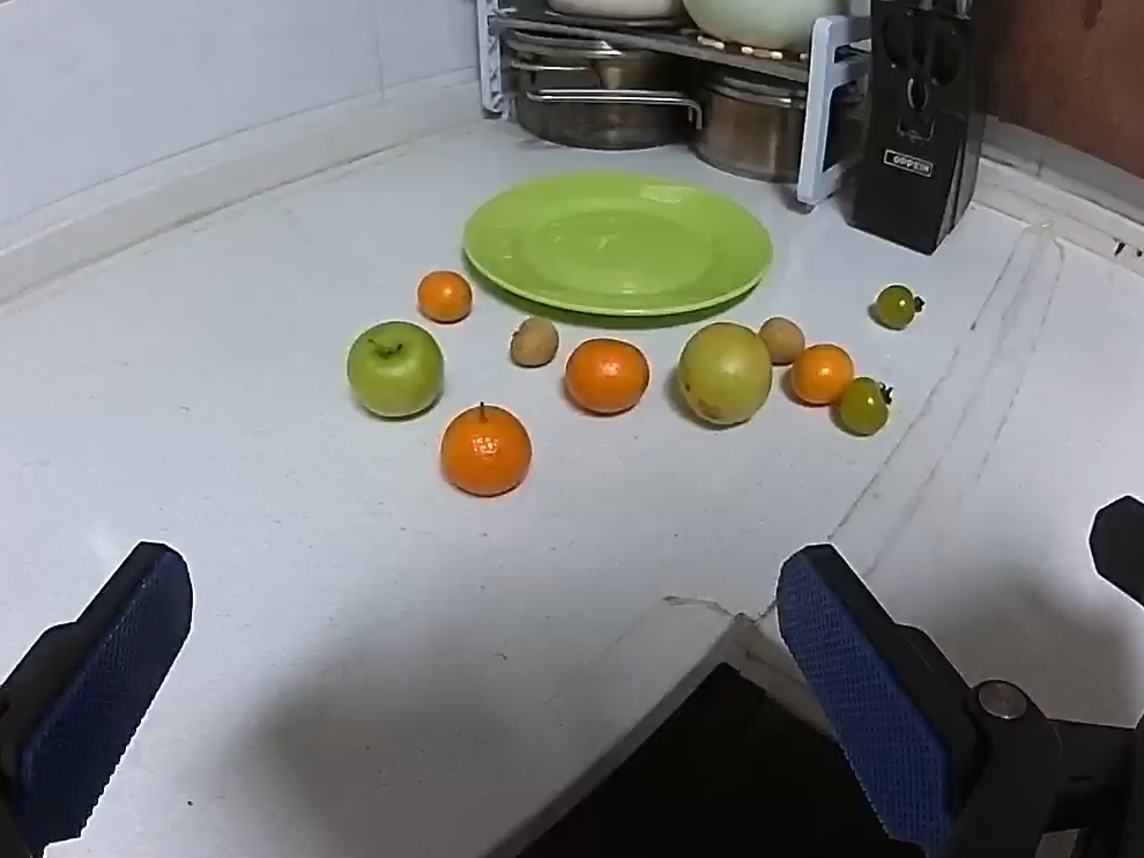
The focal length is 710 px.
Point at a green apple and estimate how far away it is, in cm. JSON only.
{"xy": [392, 368], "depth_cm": 34.7}
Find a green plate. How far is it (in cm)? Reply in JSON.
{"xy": [579, 243], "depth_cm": 51.7}
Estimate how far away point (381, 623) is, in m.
0.27
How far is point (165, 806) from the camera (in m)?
0.20
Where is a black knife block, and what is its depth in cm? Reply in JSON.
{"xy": [919, 169], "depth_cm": 47.4}
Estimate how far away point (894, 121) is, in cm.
47.8
